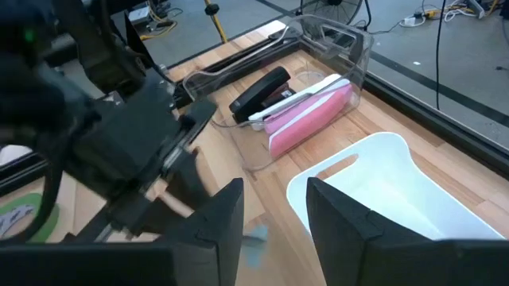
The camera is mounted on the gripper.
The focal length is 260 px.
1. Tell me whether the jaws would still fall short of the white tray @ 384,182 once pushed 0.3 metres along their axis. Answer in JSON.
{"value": false}
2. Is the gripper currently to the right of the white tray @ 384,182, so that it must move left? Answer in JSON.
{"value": false}
